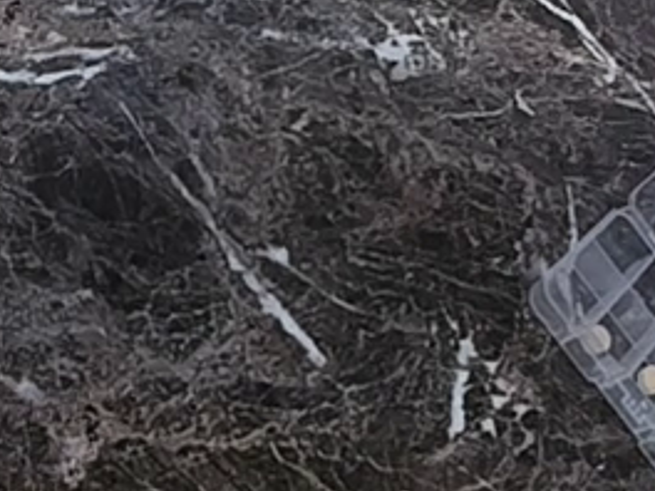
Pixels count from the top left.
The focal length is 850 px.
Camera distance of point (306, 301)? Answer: 29.8 cm.
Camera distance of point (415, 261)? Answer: 32.0 cm.
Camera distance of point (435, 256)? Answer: 32.4 cm.
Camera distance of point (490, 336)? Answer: 32.0 cm.
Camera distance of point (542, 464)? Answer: 30.8 cm.
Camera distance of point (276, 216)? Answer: 30.5 cm.
